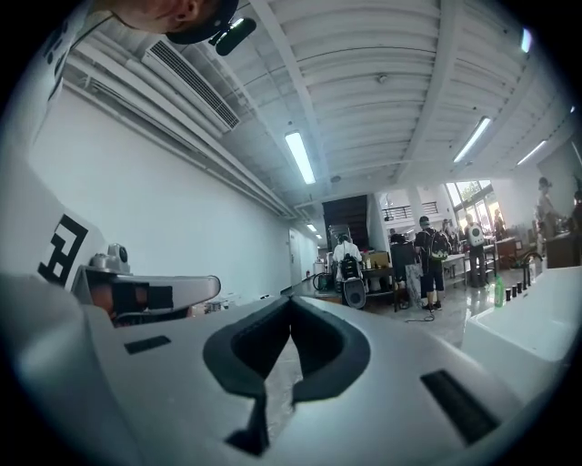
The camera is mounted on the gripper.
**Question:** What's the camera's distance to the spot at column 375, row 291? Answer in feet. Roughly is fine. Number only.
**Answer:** 8

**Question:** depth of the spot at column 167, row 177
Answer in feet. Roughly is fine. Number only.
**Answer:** 4

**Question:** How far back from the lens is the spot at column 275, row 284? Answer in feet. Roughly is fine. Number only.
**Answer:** 10

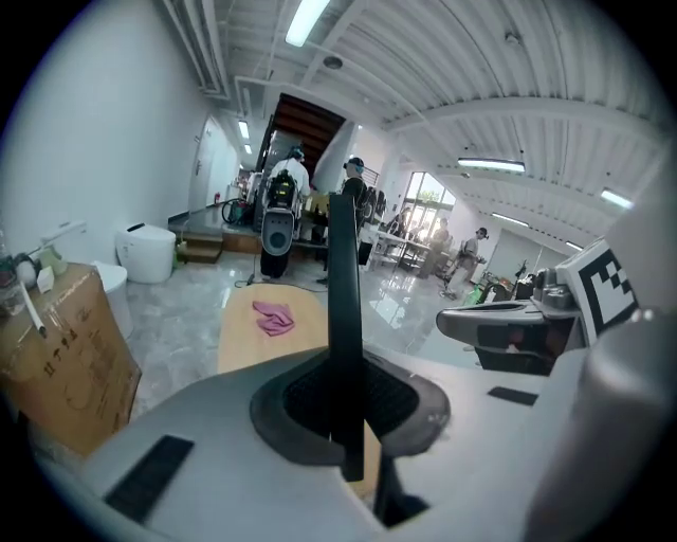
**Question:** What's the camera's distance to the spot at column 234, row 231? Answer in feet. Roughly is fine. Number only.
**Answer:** 7

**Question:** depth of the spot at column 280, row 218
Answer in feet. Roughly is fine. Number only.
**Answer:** 5

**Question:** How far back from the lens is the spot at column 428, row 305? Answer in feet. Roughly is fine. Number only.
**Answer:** 8

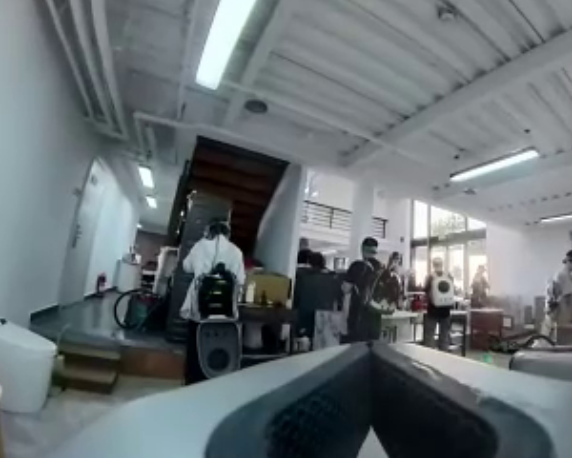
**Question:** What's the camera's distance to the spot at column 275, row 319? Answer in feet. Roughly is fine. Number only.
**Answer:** 9

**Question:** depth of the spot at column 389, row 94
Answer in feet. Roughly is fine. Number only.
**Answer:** 7

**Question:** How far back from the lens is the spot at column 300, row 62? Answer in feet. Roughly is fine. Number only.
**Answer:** 7

